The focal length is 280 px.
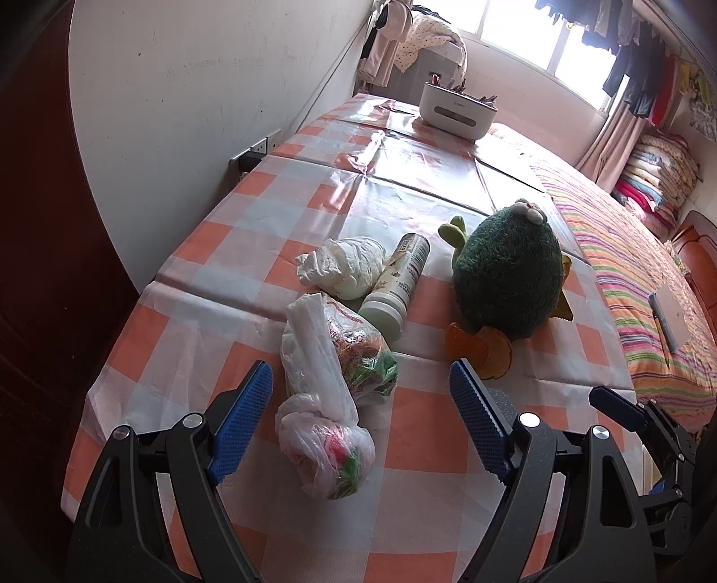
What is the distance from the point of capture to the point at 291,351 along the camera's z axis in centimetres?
12.5

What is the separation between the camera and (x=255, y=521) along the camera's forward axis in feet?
0.34

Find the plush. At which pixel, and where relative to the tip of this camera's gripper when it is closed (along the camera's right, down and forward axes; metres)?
(507, 278), offset (0.098, -0.046, 0.034)

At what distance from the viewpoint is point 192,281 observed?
7.53 inches

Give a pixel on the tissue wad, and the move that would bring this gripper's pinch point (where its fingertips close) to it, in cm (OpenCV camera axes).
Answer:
(345, 267), offset (-0.9, -5.3, 5.1)

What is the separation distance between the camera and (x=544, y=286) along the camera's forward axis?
16.7 centimetres

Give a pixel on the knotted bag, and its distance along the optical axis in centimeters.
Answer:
(325, 444), 9.4 centimeters

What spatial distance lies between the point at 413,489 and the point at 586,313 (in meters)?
0.32

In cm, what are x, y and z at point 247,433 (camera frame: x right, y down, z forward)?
(-4.1, 5.0, 8.6)

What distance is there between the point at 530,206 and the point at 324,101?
1.07 metres

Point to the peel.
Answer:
(482, 352)

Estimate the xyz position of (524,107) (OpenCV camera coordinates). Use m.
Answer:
(1.513, -1.727, 1.762)

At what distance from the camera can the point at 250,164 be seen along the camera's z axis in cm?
56.7

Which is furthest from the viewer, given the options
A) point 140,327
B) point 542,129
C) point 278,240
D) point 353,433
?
point 542,129

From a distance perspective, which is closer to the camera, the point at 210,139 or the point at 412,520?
the point at 412,520

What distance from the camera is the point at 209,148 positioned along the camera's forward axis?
0.44 metres

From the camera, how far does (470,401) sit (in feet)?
0.31

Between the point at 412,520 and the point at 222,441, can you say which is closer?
the point at 222,441

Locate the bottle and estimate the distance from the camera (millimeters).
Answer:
[399, 283], 194 millimeters

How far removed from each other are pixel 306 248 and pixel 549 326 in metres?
0.26

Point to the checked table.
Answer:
[215,242]

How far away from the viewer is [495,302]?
0.17 metres

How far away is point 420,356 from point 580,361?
7.73 inches
